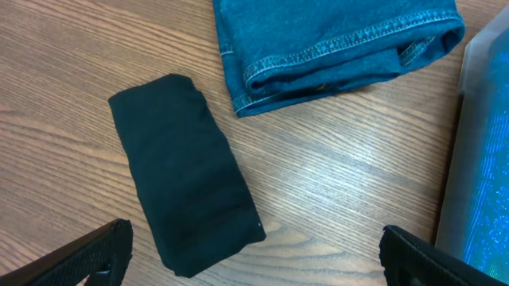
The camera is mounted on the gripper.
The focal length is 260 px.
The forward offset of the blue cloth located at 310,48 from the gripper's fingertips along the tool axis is 161 mm.
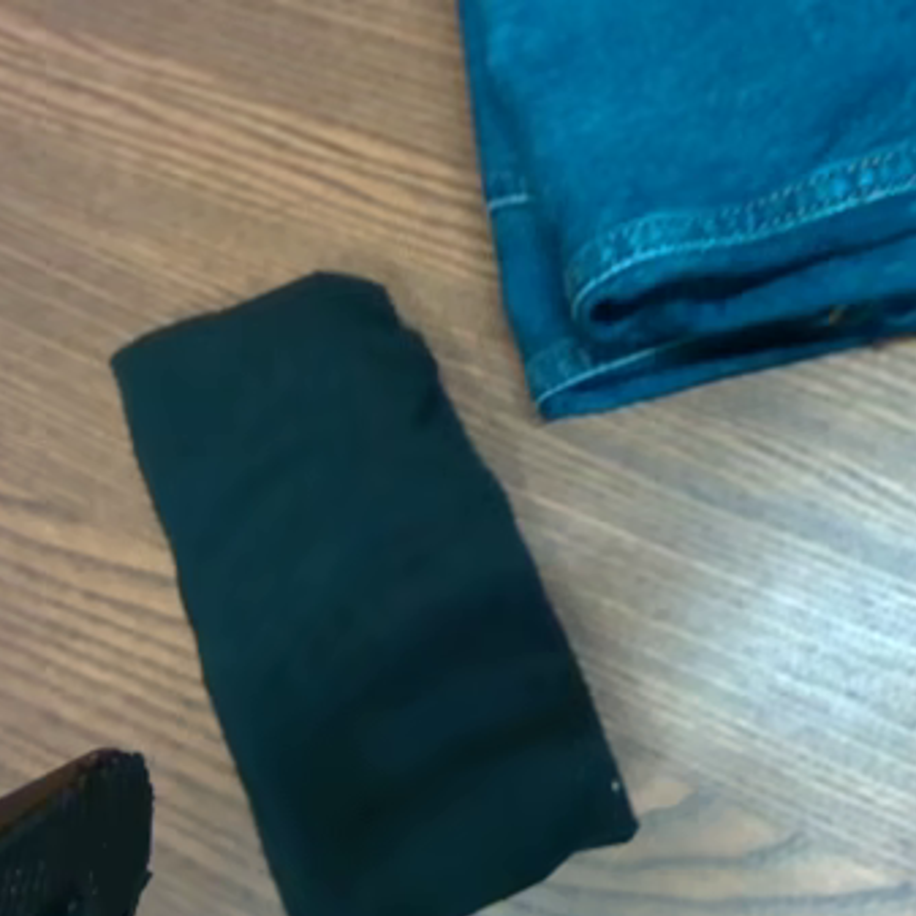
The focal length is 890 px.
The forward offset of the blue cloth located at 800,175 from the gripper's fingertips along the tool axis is 163 mm.
